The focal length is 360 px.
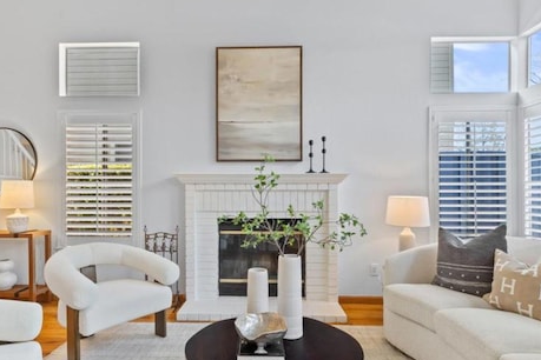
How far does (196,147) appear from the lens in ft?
12.5

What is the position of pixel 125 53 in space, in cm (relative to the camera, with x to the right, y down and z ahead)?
(-153, -132, 387)

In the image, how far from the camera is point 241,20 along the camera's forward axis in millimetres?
3857

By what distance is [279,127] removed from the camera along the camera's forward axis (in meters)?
3.78

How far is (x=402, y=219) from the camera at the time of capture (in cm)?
334

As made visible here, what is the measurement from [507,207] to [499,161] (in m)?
0.47

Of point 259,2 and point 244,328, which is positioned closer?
point 244,328

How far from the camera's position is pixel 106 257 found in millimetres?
2838

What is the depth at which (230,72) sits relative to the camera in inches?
150

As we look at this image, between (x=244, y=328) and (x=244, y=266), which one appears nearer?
(x=244, y=328)

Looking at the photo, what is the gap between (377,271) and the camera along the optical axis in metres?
3.73

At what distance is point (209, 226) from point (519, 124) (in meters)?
3.29

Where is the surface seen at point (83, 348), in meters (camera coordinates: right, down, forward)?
(-1.40, 1.26, 2.57)

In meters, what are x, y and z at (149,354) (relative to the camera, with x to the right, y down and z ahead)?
(-0.87, 1.25, 2.48)

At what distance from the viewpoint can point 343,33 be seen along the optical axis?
152 inches

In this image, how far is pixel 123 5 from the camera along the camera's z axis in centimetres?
387

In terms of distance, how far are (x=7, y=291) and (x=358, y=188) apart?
146 inches

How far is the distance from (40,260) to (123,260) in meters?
1.52

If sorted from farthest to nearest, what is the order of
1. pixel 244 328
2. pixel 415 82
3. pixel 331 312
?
pixel 415 82 → pixel 331 312 → pixel 244 328

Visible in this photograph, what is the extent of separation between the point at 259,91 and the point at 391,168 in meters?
1.58

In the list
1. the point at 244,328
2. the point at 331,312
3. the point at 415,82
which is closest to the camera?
the point at 244,328

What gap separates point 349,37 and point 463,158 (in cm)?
171

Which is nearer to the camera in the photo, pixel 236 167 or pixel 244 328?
pixel 244 328
